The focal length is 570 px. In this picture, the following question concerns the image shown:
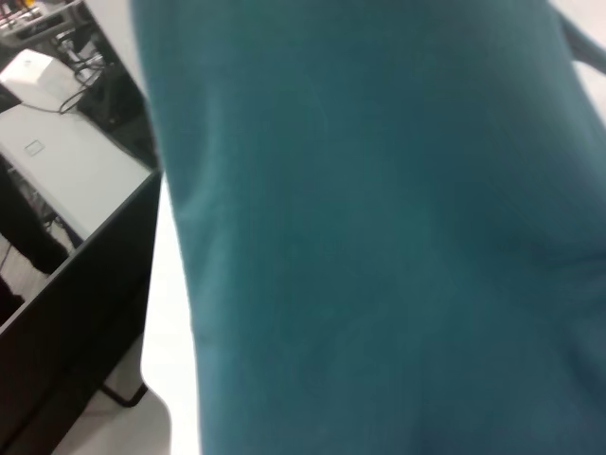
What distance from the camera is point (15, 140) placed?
1.575 metres

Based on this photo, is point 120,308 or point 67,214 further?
point 67,214

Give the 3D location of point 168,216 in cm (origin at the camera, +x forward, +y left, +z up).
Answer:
(51.9, 12.7, 1.3)

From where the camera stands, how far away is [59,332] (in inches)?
23.59

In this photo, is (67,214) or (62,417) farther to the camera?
(67,214)

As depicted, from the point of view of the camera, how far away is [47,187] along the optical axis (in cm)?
162.7

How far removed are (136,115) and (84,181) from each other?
25.0 centimetres

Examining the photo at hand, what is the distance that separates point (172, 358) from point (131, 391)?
36.5 cm

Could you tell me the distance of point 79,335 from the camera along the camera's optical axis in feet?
2.072

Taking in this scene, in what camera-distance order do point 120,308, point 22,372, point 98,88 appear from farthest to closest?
point 98,88 → point 120,308 → point 22,372

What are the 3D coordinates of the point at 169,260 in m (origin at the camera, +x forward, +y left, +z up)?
(0.456, 0.110, -0.023)

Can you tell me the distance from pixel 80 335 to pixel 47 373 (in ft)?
0.166

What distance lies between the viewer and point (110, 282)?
650 mm

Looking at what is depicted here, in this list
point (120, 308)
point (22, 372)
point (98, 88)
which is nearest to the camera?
point (22, 372)

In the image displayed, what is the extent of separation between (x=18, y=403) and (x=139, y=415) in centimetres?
12.9

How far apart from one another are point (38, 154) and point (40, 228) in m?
0.482

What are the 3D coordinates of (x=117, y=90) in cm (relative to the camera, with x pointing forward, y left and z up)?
(154.1, 50.7, 37.4)

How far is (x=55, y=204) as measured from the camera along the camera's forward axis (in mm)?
1624

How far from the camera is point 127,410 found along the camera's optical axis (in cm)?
66.5

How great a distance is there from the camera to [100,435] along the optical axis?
652mm

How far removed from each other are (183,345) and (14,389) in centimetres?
29.9

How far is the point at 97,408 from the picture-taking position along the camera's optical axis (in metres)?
0.682

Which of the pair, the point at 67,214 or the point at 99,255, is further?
the point at 67,214
